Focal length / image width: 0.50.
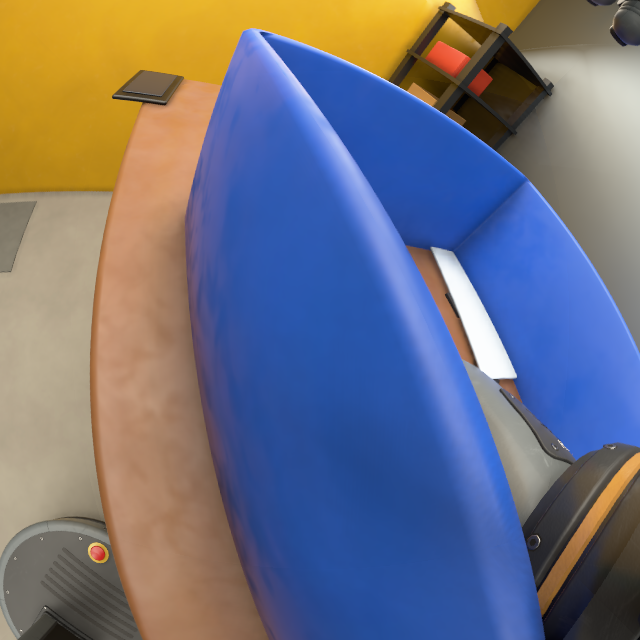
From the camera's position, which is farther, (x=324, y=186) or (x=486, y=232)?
(x=486, y=232)

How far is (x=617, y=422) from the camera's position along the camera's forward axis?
0.791 feet

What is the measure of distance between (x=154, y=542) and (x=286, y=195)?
7.35 inches

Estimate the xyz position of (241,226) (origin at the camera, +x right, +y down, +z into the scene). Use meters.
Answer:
(-0.028, -0.034, 0.109)

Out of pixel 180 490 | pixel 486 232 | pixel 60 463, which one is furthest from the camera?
pixel 60 463

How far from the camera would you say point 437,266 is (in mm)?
426

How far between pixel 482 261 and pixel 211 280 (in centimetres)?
39.9

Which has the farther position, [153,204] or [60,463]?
[60,463]

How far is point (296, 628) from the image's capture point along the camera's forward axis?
8.3 cm

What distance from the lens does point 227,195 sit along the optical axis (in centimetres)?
12.8

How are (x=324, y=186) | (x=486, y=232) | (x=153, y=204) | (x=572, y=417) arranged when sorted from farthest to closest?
(x=486, y=232)
(x=572, y=417)
(x=153, y=204)
(x=324, y=186)

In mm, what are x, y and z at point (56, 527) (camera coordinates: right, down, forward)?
(-551, 434, 395)

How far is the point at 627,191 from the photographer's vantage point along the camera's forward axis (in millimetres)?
647

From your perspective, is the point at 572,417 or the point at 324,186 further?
the point at 572,417

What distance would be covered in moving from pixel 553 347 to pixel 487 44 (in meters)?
1.01

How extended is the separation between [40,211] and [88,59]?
66.5 centimetres

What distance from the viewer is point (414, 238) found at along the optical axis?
1.326 ft

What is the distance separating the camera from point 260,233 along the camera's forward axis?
92 mm

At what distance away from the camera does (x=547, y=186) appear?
92.1 centimetres

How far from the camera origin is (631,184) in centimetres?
62.7

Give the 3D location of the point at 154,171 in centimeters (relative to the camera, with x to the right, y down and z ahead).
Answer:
(-17.4, -15.6, 27.6)

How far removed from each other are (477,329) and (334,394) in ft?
1.23

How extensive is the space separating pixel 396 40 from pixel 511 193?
3.584 ft
